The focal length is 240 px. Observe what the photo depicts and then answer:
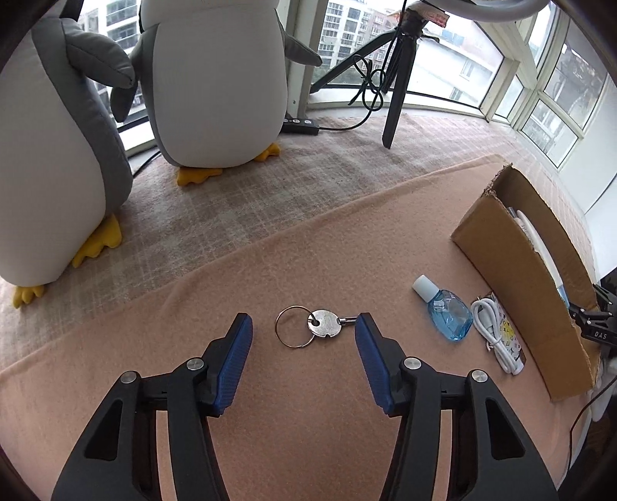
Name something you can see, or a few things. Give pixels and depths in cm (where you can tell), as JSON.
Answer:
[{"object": "coiled white cable", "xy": [496, 334]}, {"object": "peach cloth", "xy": [309, 424], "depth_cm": 10.3}, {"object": "cardboard box", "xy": [521, 305]}, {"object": "key", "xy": [326, 323], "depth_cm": 13.5}, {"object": "tripod", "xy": [398, 77], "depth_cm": 21.8}, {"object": "small blue bottle", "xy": [446, 311], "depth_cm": 13.8}]

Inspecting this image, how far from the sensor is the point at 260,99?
15.5 cm

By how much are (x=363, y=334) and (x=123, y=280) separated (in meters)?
0.157

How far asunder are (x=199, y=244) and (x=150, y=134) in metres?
0.162

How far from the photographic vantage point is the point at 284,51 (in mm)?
157

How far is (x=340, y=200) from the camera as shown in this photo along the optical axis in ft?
0.655

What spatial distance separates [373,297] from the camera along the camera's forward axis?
152mm

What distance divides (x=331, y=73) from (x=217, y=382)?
13.43 inches

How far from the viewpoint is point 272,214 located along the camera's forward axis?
0.179 m

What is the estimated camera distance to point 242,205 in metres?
0.179

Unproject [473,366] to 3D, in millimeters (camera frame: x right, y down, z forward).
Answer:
(125, 87, 131)

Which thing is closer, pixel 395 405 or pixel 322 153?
pixel 395 405

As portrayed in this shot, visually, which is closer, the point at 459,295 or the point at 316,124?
the point at 459,295

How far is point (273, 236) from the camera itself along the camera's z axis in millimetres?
165

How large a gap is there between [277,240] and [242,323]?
7.0 cm

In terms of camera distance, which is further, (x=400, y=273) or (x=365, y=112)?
(x=365, y=112)

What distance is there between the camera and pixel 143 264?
137 mm

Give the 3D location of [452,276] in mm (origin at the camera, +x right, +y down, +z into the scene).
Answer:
(121, 21, 173)
